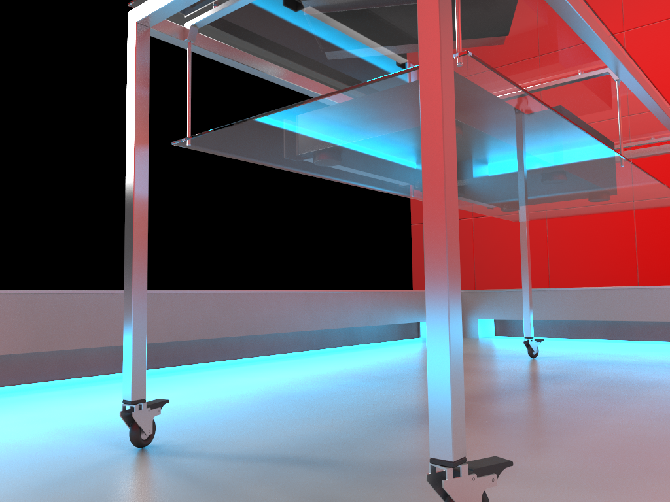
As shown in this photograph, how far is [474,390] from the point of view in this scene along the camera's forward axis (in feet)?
4.47

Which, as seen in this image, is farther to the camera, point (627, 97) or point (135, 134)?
point (627, 97)

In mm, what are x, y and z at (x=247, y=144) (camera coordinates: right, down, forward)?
(-144, -175, 954)

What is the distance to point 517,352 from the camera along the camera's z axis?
88.3 inches

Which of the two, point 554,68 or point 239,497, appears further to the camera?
point 554,68

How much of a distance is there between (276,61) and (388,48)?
0.22 metres

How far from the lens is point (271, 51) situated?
1091mm

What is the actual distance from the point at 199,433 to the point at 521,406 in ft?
2.06

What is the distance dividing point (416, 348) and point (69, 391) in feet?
4.74

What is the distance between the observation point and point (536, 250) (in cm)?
366

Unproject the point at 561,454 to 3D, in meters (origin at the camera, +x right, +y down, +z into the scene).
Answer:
(0.31, 0.28, 0.81)

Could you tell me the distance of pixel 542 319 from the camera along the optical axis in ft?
9.23

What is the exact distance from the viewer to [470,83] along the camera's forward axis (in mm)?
693

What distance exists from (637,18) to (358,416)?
328 cm

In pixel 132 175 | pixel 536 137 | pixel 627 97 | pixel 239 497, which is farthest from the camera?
pixel 627 97

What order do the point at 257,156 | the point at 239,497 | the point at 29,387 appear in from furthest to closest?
the point at 29,387 → the point at 257,156 → the point at 239,497

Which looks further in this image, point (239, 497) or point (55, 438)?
point (55, 438)

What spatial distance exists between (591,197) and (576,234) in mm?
2140

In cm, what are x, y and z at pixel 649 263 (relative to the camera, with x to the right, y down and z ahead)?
(176, 7, 324)

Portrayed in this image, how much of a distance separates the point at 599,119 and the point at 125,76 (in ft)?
6.40

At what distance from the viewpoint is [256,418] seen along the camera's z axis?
1.09 meters

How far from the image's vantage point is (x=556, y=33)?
40.6 inches

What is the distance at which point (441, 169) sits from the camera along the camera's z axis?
0.54m
